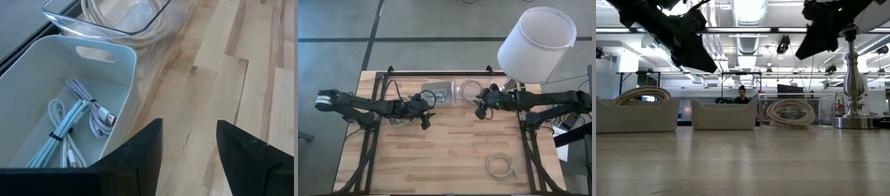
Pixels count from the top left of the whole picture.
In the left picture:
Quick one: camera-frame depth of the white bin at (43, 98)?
26.7 cm
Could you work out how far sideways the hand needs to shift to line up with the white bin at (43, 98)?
18.7 cm to the left
